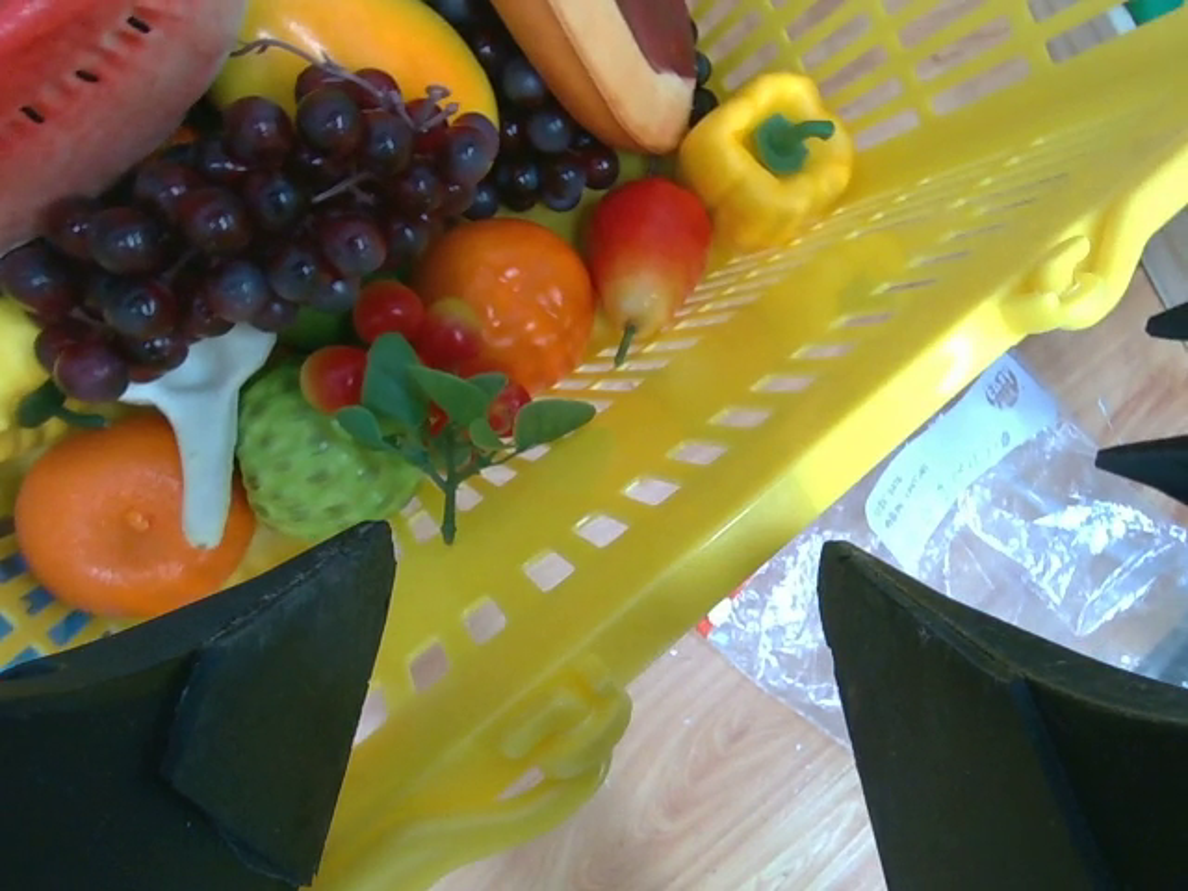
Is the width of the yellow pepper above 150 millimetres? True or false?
False
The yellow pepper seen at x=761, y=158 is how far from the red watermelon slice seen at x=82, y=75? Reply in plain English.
From the red watermelon slice to the yellow pepper it is 249 millimetres.
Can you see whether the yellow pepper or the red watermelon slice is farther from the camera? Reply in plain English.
Of the pair the yellow pepper and the red watermelon slice, the one farther out is the yellow pepper.
